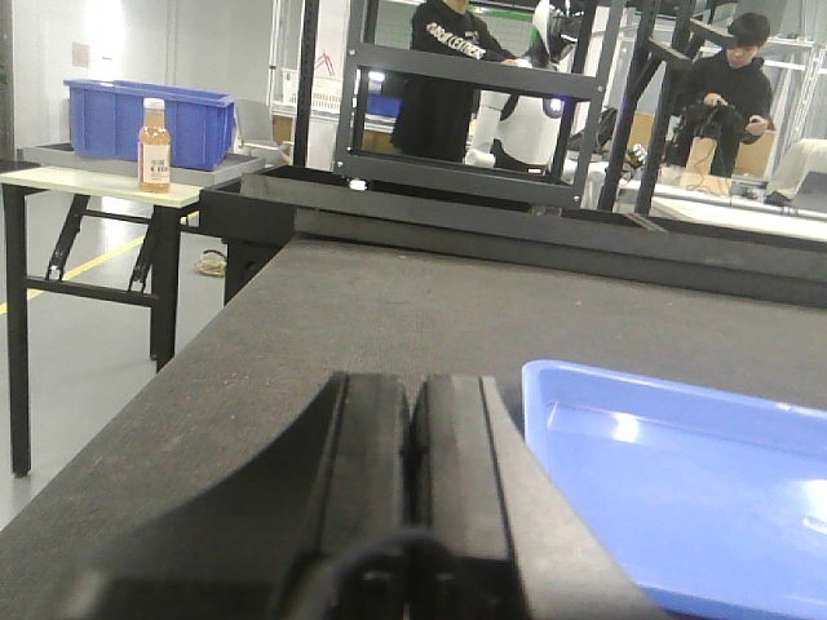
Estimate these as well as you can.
What is the real-world size of the bottle at its longest? -> Looks like 0.6 ft.
Need depth of the bottle from the camera. -> The bottle sits about 4.2 ft away.
